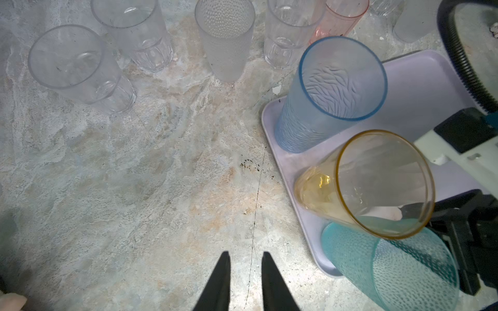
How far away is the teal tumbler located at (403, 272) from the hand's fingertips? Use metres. Looks like 0.153 m.
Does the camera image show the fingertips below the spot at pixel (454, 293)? No.
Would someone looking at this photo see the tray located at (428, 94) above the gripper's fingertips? Yes.
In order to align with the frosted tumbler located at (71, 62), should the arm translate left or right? The answer is left.
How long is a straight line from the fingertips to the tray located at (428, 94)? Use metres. 0.444 m.
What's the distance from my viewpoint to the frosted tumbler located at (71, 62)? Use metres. The depth is 0.247 m.
